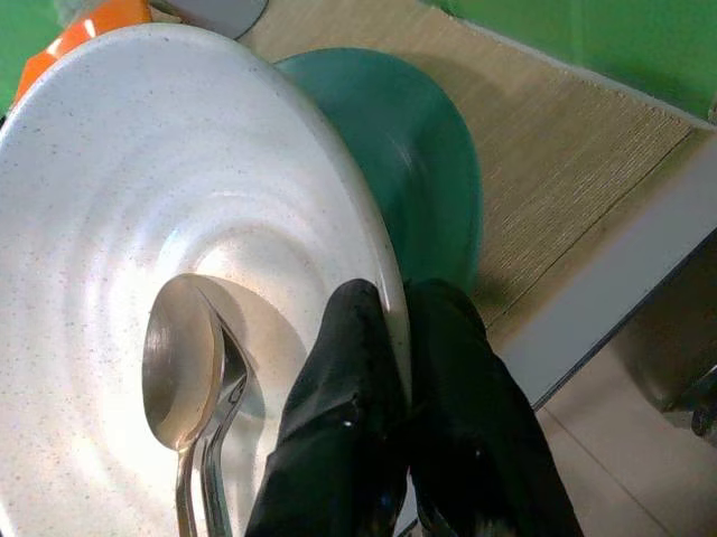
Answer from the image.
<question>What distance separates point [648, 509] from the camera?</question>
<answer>approx. 70.8 centimetres</answer>
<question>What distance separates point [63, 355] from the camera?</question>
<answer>approx. 16.8 centimetres</answer>
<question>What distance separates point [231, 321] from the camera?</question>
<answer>approx. 15.4 centimetres</answer>
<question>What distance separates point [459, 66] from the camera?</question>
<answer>approx. 24.1 centimetres</answer>
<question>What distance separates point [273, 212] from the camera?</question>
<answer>approx. 14.2 centimetres</answer>
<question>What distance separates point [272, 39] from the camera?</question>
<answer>approx. 34.3 centimetres</answer>
